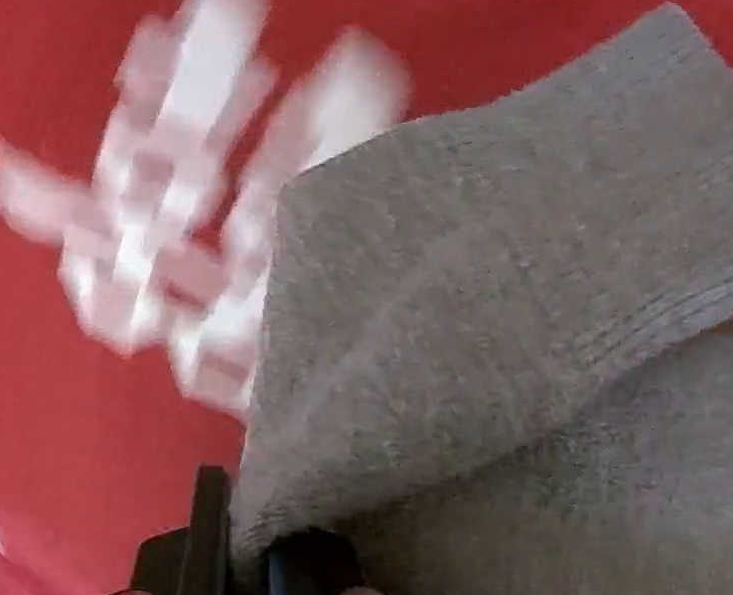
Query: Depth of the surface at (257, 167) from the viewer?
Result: The estimated depth of the surface at (257, 167) from the camera is 23.3 centimeters.
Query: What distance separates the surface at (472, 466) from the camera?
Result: The surface at (472, 466) has a depth from the camera of 10.3 centimeters.
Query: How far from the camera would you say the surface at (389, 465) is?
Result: Seen from the camera, the surface at (389, 465) lies at a depth of 10.0 centimeters.
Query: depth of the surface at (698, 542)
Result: From the lens, the surface at (698, 542) is about 8.6 centimeters away.
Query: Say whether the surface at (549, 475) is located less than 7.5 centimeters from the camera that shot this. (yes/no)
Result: No.
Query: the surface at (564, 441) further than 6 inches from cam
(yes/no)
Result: No.
